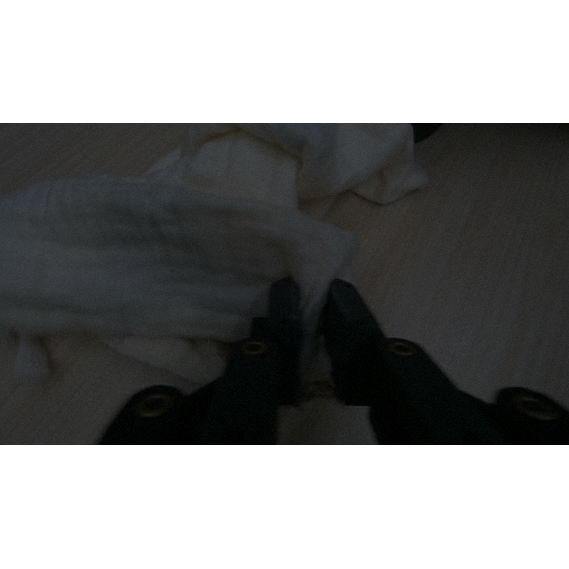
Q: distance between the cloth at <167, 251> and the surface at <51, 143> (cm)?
13.4
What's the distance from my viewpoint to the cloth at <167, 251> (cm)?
9.7
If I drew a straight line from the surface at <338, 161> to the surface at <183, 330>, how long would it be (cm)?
8.1
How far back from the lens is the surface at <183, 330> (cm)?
9.5
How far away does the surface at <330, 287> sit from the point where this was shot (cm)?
9.4
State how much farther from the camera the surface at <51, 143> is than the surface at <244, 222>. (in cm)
7.2
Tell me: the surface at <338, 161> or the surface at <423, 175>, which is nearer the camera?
surface at <338, 161>
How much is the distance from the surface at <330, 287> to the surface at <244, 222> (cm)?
3.4
